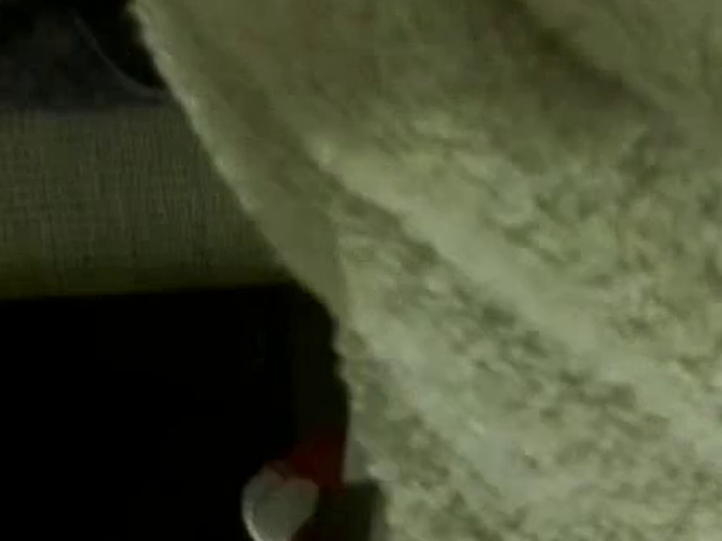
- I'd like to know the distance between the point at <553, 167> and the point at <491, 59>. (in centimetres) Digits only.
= 1.4
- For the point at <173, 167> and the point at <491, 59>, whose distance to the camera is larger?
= point at <173, 167>
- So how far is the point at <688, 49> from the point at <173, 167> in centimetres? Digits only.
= 51.5
